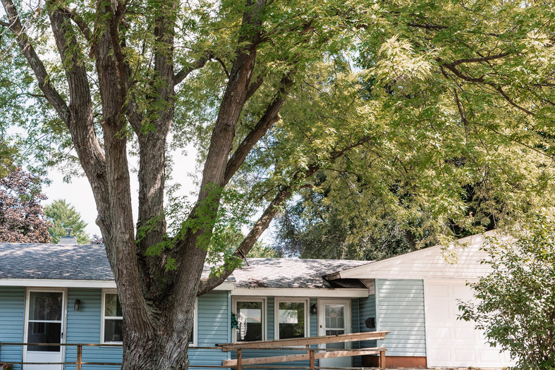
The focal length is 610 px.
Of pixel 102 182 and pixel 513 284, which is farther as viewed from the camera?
pixel 102 182

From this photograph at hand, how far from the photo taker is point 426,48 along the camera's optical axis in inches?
337

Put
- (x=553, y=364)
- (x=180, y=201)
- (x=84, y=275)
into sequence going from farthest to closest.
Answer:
(x=84, y=275), (x=180, y=201), (x=553, y=364)

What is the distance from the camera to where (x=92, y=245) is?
63.8 ft

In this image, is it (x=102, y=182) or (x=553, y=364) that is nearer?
(x=553, y=364)

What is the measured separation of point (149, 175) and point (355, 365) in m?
10.5

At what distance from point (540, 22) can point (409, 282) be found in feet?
32.4

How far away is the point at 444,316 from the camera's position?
1797 centimetres

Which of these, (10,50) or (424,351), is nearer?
(10,50)

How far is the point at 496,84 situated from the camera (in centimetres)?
987

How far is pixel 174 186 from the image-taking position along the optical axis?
1612 cm

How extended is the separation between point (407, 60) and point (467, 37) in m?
2.43

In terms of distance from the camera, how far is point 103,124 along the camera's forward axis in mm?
9116

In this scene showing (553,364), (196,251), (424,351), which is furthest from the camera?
(424,351)

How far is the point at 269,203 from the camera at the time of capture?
41.4 feet

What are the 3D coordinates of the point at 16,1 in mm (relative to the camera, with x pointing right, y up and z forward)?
(-4517, 3186, 10191)

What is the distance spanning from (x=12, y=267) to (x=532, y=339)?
40.7 feet

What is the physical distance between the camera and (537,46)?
790 cm

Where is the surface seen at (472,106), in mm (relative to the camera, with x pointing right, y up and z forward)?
(2810, 1121, 9776)

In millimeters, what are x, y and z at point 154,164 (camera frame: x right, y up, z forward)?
(-2287, 379, 11097)

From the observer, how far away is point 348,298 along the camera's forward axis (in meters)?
18.9

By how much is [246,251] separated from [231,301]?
6.26 m

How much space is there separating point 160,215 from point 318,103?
160 inches
